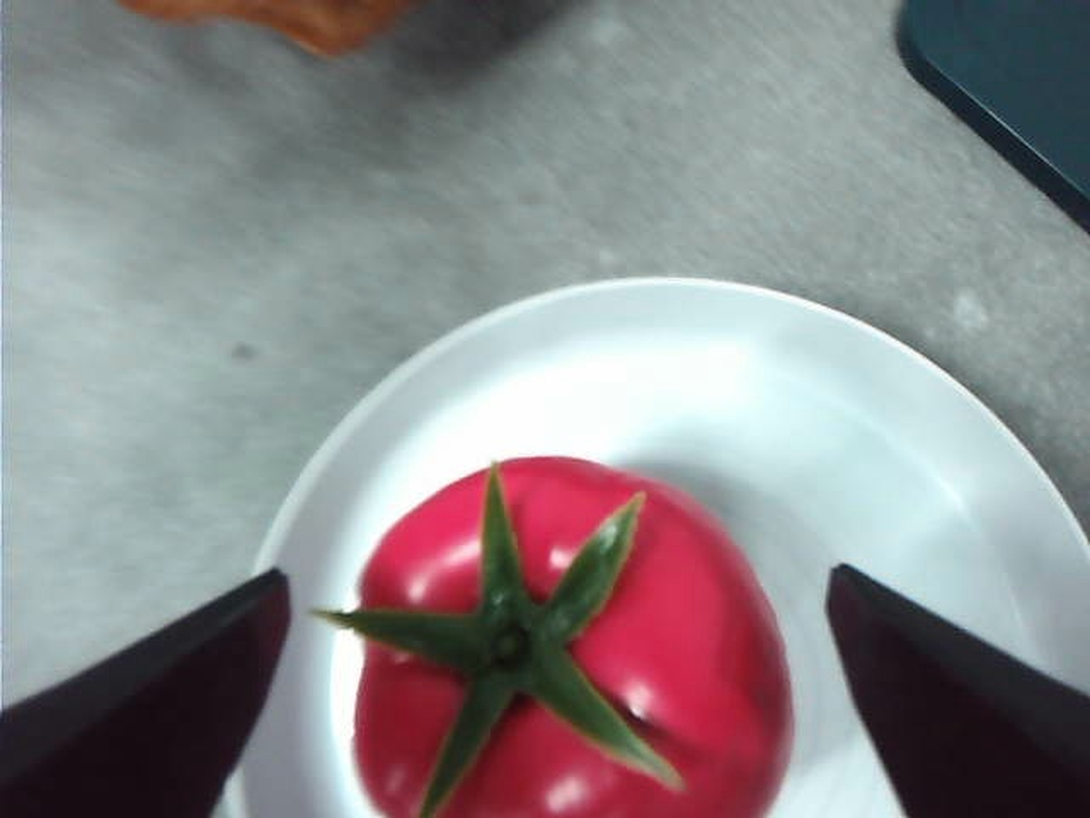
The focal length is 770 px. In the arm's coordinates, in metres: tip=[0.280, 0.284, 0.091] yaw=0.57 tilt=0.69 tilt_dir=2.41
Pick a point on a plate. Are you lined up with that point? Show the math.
Plate: pixel (826, 442)
Where the gripper would land if lowered vertically: (564, 591)
Offset right in the picture ~ 0.050 m
Offset up in the picture ~ 0.037 m
Picture right, in the arm's axes = (cos(yaw), sin(yaw)) = (cos(0.57), sin(0.57)) = (0.842, 0.540)
Picture up, in the arm's axes = (-sin(yaw), cos(yaw)) = (-0.540, 0.842)
Move = offset right * picture right + offset up * picture up = 0.050 * (0.842, 0.540) + 0.037 * (-0.540, 0.842) = (0.022, 0.058) m
New position = tip + move = (0.280, 0.284) + (0.022, 0.058) = (0.302, 0.342) m
Distance to move = sqrt(0.022**2 + 0.058**2) = 0.062 m
Lined up (within 0.02 m)? 0.062 >= 0.02, so no
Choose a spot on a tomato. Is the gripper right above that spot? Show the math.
Tomato: pixel (683, 648)
Where the gripper would land if lowered vertically: (564, 591)
Offset right in the picture ~ 0.018 m
Offset up in the picture ~ -0.009 m
Picture right, in the arm's axes = (cos(yaw), sin(yaw)) = (cos(0.57), sin(0.57)) = (0.842, 0.540)
Picture up, in the arm's axes = (-sin(yaw), cos(yaw)) = (-0.540, 0.842)
Move = offset right * picture right + offset up * picture up = 0.018 * (0.842, 0.540) + (-0.009) * (-0.540, 0.842) = (0.020, 0.002) m
New position = tip + move = (0.280, 0.284) + (0.020, 0.002) = (0.300, 0.286) m
Distance to move = sqrt(0.020**2 + 0.002**2) = 0.02010 m
Lined up (within 0.02 m)? 0.02010 >= 0.02, so no
